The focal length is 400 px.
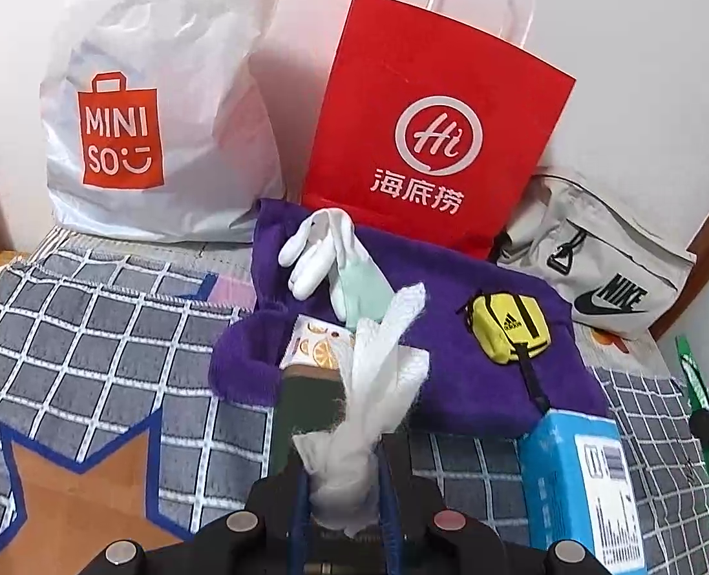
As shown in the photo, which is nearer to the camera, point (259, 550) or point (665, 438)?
point (259, 550)

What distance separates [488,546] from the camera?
0.061m

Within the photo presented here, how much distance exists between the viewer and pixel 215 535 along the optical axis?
0.063 metres

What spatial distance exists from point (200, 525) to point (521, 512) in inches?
9.51

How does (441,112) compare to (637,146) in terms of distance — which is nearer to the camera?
(441,112)

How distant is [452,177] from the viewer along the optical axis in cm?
39.1

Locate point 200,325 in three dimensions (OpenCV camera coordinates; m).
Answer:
(-0.127, 0.029, 0.309)

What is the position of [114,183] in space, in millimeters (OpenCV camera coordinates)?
(-203, -97, 289)

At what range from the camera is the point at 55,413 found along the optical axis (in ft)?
0.692

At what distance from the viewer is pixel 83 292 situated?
0.947 feet

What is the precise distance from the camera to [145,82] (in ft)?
0.773

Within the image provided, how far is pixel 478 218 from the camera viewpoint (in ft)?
1.383

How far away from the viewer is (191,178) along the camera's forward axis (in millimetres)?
303

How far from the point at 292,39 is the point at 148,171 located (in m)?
0.238

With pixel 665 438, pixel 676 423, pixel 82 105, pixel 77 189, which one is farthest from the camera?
pixel 676 423

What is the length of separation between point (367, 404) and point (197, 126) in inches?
9.78

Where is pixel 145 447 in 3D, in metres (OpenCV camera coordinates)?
(-0.139, 0.102, 0.221)

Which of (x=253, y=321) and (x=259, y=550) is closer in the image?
(x=259, y=550)

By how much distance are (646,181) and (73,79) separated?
74.7 centimetres

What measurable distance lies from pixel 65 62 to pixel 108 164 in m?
0.106

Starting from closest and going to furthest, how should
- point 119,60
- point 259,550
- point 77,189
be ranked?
point 259,550
point 119,60
point 77,189

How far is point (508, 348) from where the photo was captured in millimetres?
363

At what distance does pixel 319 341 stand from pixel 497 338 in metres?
0.170
